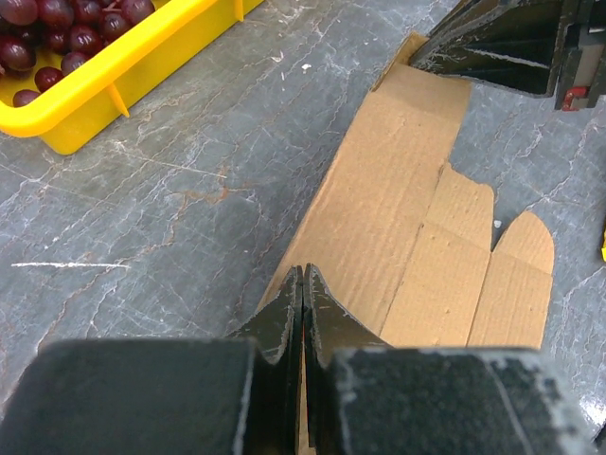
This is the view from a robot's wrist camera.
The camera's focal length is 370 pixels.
Of pixel (510, 424) and pixel (42, 316), the more distant from the viewpoint is pixel (42, 316).
Comparing pixel (152, 37) and pixel (329, 224), the more distant object is pixel (152, 37).
In camera coordinates, pixel (228, 58) has a depth of 302 mm.
Pixel (540, 53) appears at a camera distance of 181 mm.
Pixel (330, 263) lies at roughly 161 mm from the camera.
